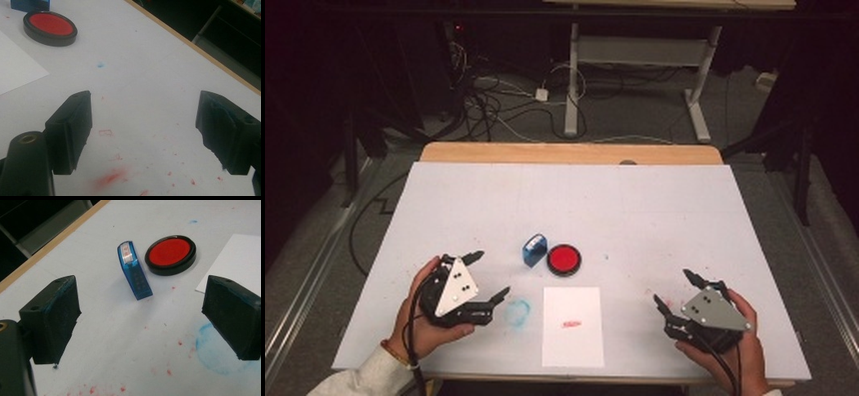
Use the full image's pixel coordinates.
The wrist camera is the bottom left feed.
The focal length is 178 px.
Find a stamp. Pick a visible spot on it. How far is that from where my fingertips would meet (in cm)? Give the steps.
Where the fingertips would meet: pixel (140, 290), depth ≈ 10.8 cm
Stamp: pixel (134, 269), depth ≈ 18.9 cm
Forward = object depth - fingertip depth = 18.9 - 10.8 = 8.1 cm
Right of the fingertips ≈ -0.3 cm
Down from the fingertips ≈ -2.6 cm
Total distance = √(forward² + right² + down²) = √(8.1² + (-0.3)² + (-2.6)²) = 8.5 cm
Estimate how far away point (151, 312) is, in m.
0.206
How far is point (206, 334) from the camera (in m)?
0.169
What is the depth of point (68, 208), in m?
1.578
